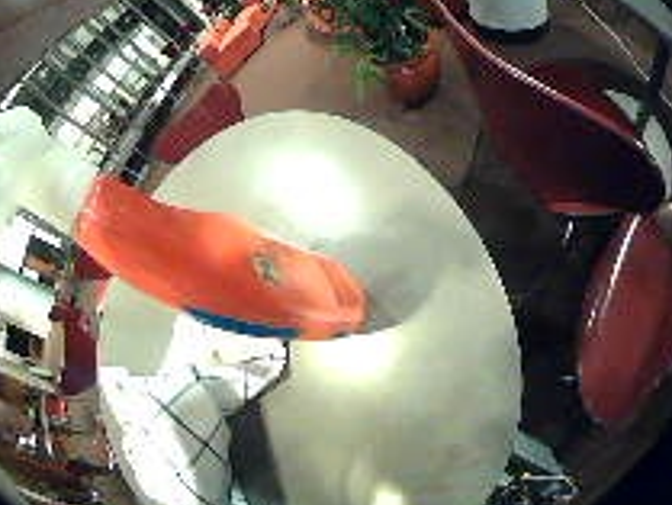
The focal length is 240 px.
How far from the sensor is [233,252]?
4.71 inches

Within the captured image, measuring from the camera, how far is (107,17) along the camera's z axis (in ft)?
6.580

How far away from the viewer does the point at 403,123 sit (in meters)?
1.247

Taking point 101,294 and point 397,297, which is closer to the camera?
point 397,297

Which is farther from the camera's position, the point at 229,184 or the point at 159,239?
the point at 229,184

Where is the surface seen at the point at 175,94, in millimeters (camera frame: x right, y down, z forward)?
(-3676, -3350, 3920)

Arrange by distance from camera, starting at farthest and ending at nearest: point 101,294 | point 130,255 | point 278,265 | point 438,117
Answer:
point 101,294
point 438,117
point 278,265
point 130,255

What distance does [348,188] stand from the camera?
286 mm

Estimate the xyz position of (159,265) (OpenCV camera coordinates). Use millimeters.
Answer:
(-72, 10, 87)

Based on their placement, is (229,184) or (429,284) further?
(229,184)

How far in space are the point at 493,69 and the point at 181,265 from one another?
40.9 centimetres

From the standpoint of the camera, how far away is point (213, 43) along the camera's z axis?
9.198ft

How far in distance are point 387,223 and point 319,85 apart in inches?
79.94

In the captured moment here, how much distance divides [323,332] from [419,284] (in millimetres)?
102

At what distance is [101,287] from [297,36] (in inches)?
146.24

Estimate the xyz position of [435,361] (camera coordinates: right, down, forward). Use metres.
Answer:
(0.084, 0.097, 0.202)

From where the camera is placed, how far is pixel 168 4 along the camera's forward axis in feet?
9.429

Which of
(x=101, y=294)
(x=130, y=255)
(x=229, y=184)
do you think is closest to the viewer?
(x=130, y=255)

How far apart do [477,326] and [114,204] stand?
0.823 feet

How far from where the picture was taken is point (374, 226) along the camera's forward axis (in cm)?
25.9

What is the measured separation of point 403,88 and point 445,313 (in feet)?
4.266

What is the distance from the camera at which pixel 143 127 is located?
366.8 cm

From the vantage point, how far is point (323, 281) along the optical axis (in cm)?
18.6
